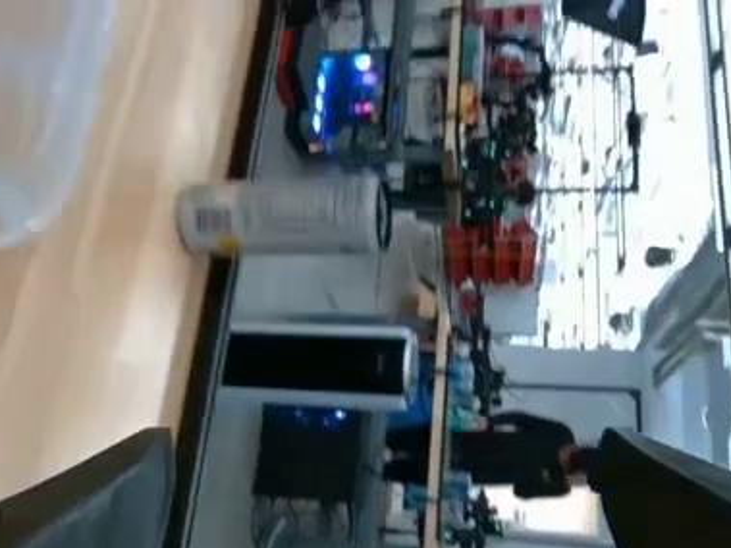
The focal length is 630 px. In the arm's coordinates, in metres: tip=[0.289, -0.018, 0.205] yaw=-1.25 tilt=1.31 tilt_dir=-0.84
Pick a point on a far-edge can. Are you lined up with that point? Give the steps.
Far-edge can: at (292, 217)
Spot straight below the gripper: left of the picture
Error right in the picture ~ 0.314 m
Error up in the picture ~ 0.120 m
Picture right, in the arm's axes = (cos(yaw), sin(yaw)) = (cos(-1.25), sin(-1.25)) = (0.315, -0.949)
Picture up, in the arm's axes = (-sin(yaw), cos(yaw)) = (0.949, 0.315)
Move = error right * picture right + error up * picture up = 0.314 * (0.315, -0.949) + 0.120 * (0.949, 0.315) = (0.213, -0.260) m
Target = tip + move = (0.289, -0.018) + (0.213, -0.260) = (0.502, -0.278) m
Distance to move = sqrt(0.213**2 + (-0.260)**2) = 0.336 m
Lined up (within 0.02 m)? 0.336 >= 0.02, so no
